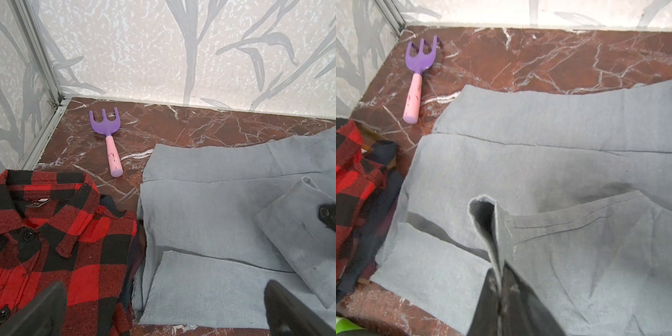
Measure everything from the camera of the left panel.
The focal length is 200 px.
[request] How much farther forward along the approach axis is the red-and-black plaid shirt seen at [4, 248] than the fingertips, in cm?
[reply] Roughly 12.9 cm
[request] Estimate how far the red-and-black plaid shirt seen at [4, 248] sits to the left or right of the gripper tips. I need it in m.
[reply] 0.200 m to the left
